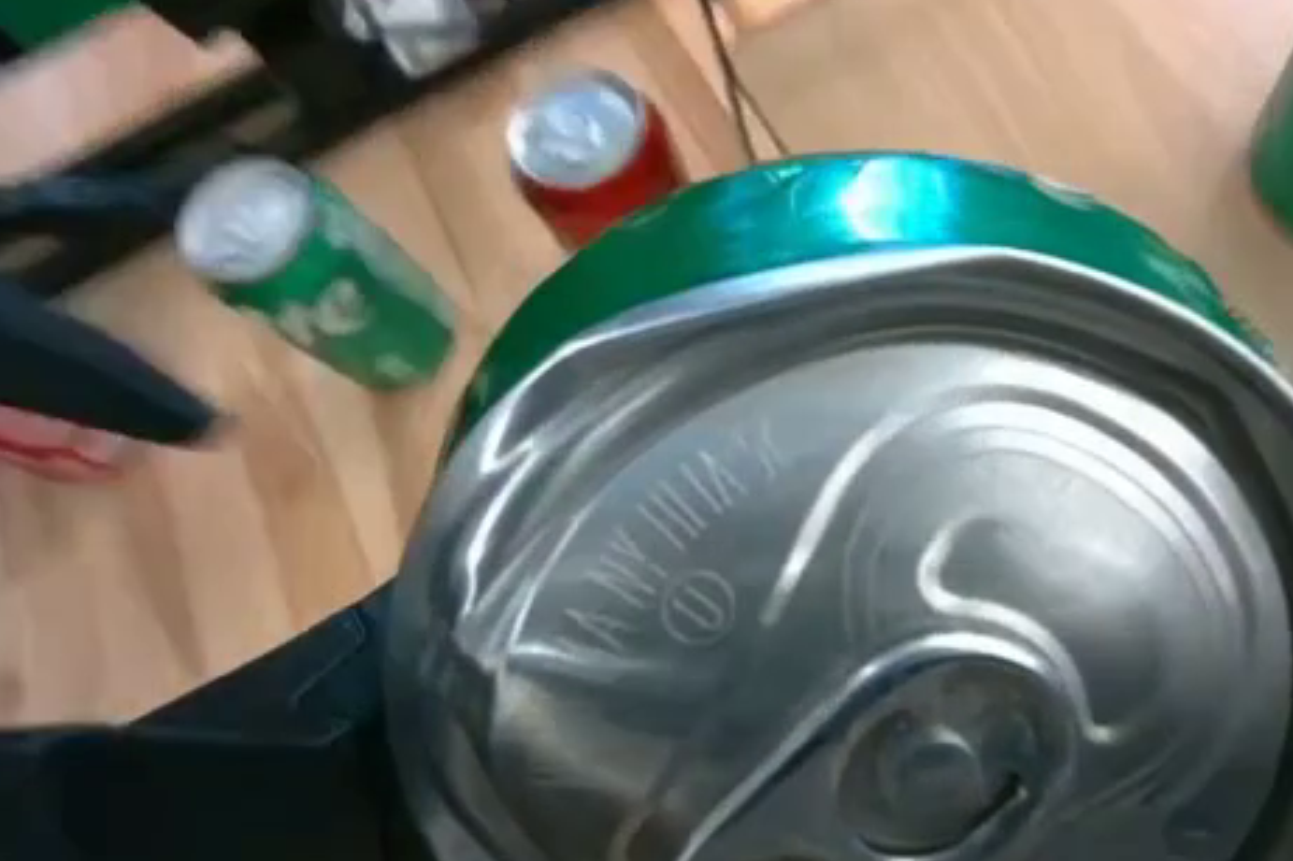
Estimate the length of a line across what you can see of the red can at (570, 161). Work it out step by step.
Physical size ≈ 6.0 cm
Edge pixels: (521, 191), (654, 112)
Size in the image = √((654 − 521)² + (191 − 112)²) = 155 px
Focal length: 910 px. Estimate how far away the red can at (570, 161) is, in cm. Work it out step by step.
Distance = focal length × physical size ÷ size in the image = 910 × 6.0 ÷ 155 = 35.2 cm
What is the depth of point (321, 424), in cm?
46.5
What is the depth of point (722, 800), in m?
0.064
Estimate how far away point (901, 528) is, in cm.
6.3
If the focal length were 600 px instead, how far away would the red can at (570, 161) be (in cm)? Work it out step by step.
Distance = focal length × physical size ÷ size in the image = 600 × 6.0 ÷ 155 = 23.2 cm
